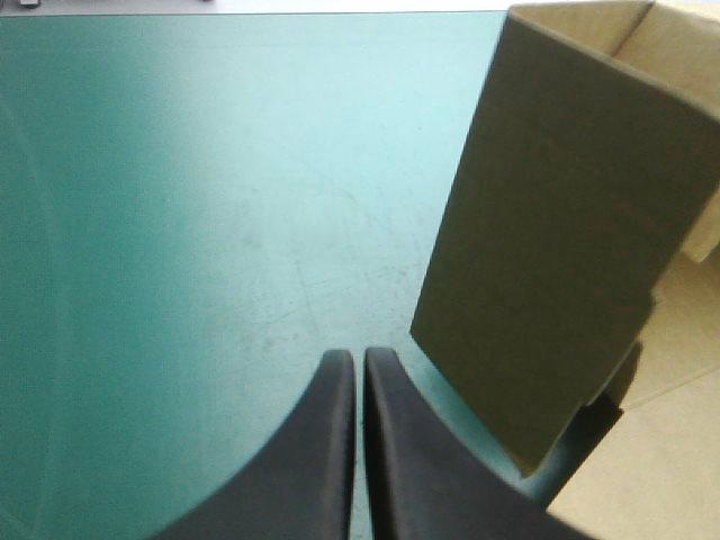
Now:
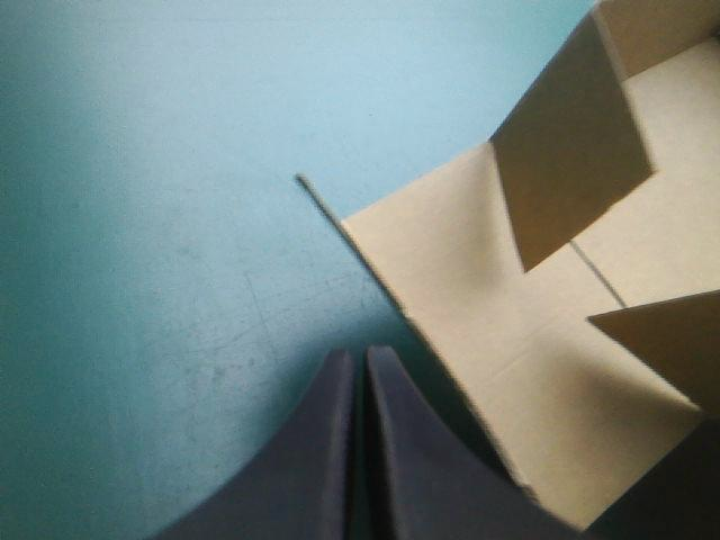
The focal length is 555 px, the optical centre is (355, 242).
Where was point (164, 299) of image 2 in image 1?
[228, 280]
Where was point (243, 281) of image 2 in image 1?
[294, 269]
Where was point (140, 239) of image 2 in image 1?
[211, 229]
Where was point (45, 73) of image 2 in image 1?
[145, 91]
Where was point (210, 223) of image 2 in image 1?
[270, 218]
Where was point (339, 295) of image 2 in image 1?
[376, 285]
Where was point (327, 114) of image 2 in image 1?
[381, 127]
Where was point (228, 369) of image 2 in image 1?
[276, 340]
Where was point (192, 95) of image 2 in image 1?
[264, 109]
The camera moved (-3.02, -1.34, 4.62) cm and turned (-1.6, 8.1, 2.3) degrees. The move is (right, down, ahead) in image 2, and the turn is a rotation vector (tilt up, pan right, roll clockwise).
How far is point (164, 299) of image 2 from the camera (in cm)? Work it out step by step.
In image 1: (228, 280)
Lens distortion: small
With the camera's turn undone = (228, 280) rotated by (1.6, -8.1, -2.3) degrees = (144, 273)
Shift in y = 273 − 299 = -26 px
Pixels from centre = 273 − 242 = 31 px
Depth = (focal length × move down − pixels from centre × move ahead) ÷ shift = (555 × (-1.34) − 31 × 4.62) ÷ (-26) = (-743.7 − 143.22) ÷ (-26) = -886.92 ÷ (-26) = 34.1 cm
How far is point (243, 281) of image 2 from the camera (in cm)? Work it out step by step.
In image 1: (294, 269)
Lens distortion: small
With the camera's turn undone = (294, 269) rotated by (1.6, -8.1, -2.3) degrees = (214, 258)
Shift in x = 214 − 243 = -29 px
Pixels from centre = 214 − 355 = -141 px
Depth = (focal length × move right − pixels from centre × move ahead) ÷ shift = (555 × (-3.02) − (-141) × 4.62) ÷ (-29) = (-1676.1 − (-651.42)) ÷ (-29) = -1024.68 ÷ (-29) = 35.3 cm
